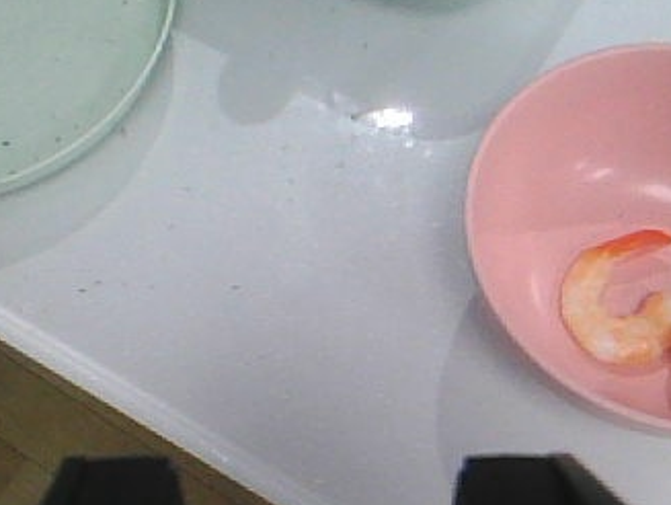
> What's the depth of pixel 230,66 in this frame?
41.5 centimetres
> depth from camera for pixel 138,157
39.6 centimetres
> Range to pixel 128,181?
39.2 centimetres
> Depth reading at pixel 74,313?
36.8 centimetres
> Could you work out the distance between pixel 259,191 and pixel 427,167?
6.7 centimetres
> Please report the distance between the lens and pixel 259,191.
39.1 centimetres
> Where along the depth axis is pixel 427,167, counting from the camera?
39.8 centimetres
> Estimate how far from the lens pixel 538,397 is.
35.9 centimetres
